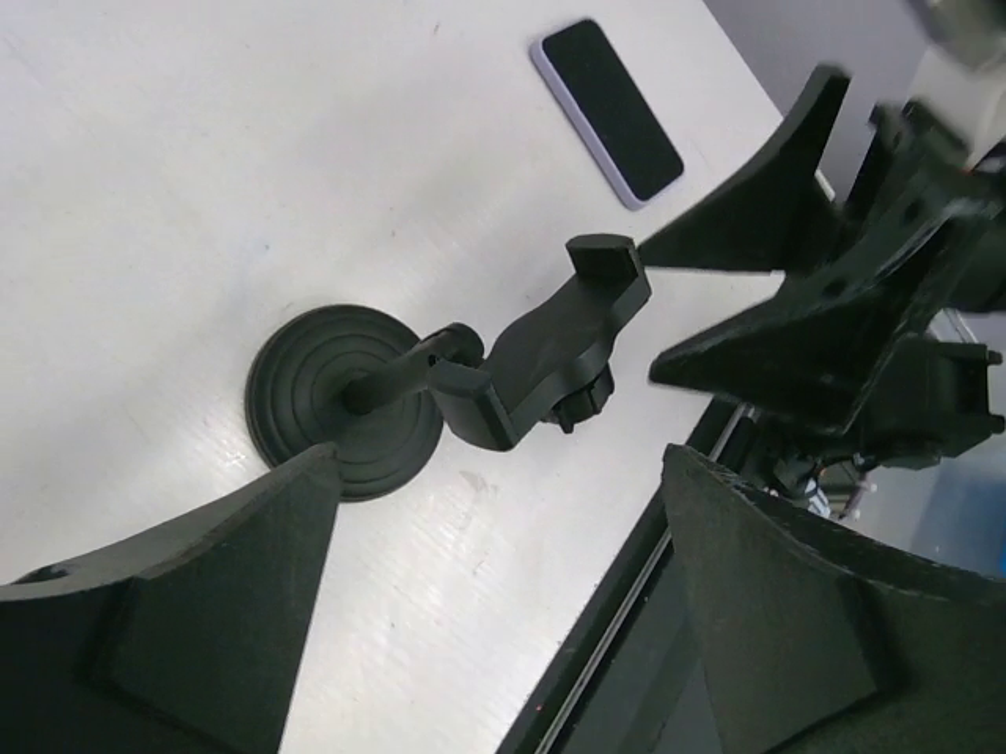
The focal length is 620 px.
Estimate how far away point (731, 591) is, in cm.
10.2
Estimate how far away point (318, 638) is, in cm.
32.8
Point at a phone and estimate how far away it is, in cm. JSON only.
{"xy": [574, 58], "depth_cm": 47.0}
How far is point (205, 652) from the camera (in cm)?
8.2
